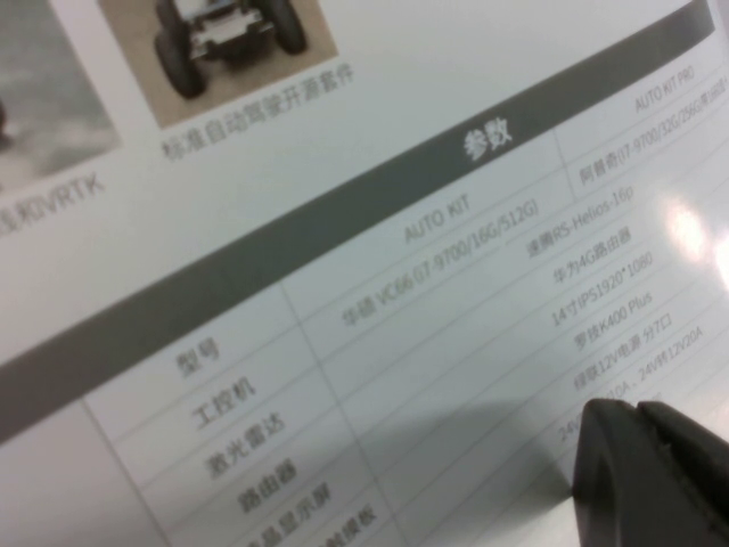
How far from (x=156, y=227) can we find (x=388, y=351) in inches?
1.60

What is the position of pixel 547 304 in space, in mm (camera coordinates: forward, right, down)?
(126, 34, 4)

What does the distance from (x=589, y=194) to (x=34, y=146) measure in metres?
0.096

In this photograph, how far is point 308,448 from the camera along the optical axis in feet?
0.341

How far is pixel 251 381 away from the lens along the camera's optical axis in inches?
3.94

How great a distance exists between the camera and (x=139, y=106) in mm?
95

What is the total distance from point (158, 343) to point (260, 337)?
0.014 m

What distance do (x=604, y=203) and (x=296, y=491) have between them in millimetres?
79

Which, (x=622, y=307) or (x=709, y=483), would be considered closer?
(x=709, y=483)

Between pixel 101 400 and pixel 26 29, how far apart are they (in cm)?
4.9

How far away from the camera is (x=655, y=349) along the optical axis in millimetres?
140

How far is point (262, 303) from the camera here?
0.332 ft

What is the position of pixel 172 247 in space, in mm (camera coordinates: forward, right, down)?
(96, -26, -5)

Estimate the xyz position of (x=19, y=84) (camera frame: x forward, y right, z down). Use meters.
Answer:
(0.088, -0.043, -0.025)

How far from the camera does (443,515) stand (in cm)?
11.5

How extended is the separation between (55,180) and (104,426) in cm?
3.3

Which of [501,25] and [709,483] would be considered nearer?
[709,483]

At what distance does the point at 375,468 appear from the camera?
109 mm

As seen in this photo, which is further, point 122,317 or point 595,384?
point 595,384

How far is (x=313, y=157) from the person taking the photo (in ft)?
0.347

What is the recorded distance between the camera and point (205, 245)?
0.321 feet
